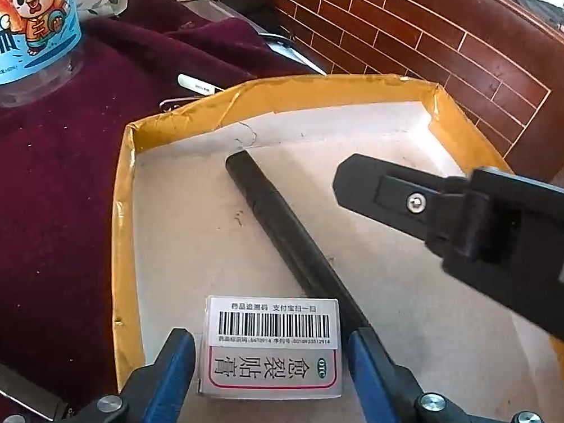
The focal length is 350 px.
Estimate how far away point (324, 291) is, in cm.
14.4
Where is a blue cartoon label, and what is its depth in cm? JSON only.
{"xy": [17, 12], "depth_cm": 14.8}
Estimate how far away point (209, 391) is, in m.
0.10
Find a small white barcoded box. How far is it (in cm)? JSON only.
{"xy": [264, 347], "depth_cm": 10.8}
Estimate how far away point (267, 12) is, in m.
0.88
